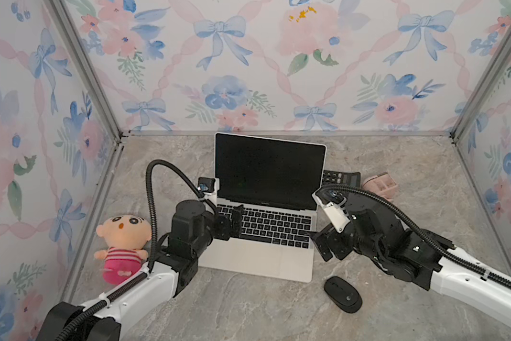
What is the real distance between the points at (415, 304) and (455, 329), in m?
0.10
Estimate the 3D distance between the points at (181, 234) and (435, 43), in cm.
86.4
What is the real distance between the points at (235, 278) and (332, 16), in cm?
73.0
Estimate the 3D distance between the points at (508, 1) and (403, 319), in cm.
83.8
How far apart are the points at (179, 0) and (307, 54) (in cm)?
37.5
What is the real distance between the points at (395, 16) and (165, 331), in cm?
97.7
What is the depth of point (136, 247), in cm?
90.3
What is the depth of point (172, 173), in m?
0.72
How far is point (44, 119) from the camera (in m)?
0.87
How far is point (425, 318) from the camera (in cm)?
84.9
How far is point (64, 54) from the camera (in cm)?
96.9
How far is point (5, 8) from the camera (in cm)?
75.2
